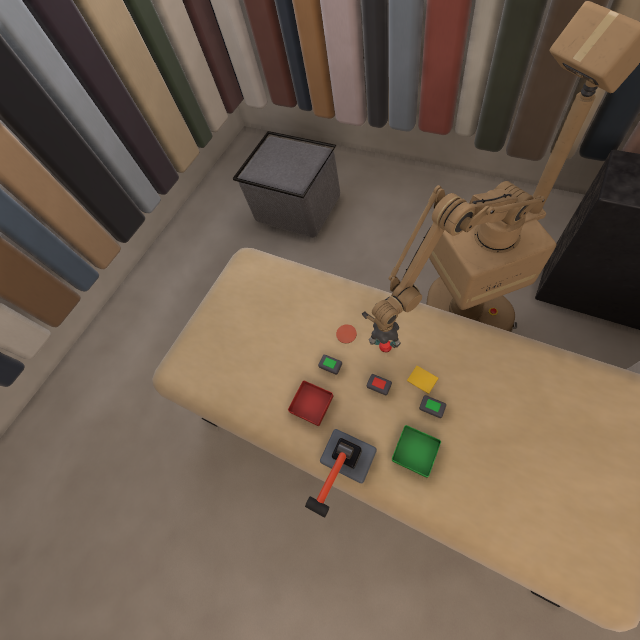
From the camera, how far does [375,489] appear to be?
55.85 inches

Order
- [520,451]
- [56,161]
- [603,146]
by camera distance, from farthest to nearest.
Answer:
[603,146], [56,161], [520,451]

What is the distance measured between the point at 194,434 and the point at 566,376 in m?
1.95

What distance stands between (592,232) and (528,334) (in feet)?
2.29

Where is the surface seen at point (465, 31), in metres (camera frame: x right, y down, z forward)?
(0.679, -1.346, 1.823)

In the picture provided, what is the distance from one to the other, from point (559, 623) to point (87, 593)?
7.480 ft

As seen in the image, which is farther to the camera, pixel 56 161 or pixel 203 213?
pixel 203 213

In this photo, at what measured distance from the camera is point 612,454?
52.92 inches

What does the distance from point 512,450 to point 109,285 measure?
2799 millimetres

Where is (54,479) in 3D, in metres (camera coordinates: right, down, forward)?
(-1.598, 0.960, 2.352)

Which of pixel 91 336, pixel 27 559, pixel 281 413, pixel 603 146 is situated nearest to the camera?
pixel 281 413

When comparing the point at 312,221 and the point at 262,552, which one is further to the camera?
the point at 312,221

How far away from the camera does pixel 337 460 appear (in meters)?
1.34

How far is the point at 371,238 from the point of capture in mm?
2807

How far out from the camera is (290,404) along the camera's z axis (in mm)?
1571

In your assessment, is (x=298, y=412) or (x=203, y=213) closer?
(x=298, y=412)

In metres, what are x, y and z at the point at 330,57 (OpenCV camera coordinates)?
(0.058, -1.442, 2.147)

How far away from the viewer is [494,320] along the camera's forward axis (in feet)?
6.89

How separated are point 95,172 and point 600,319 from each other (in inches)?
113.80

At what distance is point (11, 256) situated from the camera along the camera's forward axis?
69.80 inches

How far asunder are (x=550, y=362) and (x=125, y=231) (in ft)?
7.43

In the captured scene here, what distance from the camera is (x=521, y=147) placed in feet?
6.77

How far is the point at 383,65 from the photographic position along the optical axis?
2.09 metres
